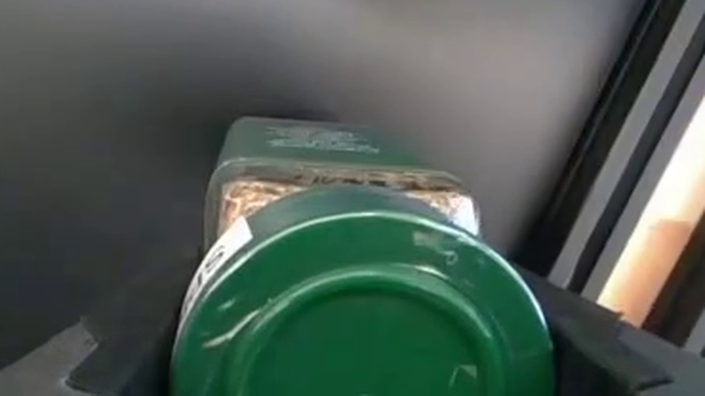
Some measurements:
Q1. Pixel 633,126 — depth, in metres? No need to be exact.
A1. It's roughly 0.21 m from the lens.

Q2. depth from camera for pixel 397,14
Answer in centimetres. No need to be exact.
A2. It's 20 cm away.

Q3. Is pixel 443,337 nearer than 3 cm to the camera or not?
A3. No.

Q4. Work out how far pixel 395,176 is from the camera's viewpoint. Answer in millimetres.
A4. 103 mm, roughly.

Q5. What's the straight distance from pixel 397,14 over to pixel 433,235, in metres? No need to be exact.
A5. I get 0.14 m.

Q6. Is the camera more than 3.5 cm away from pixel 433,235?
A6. Yes.

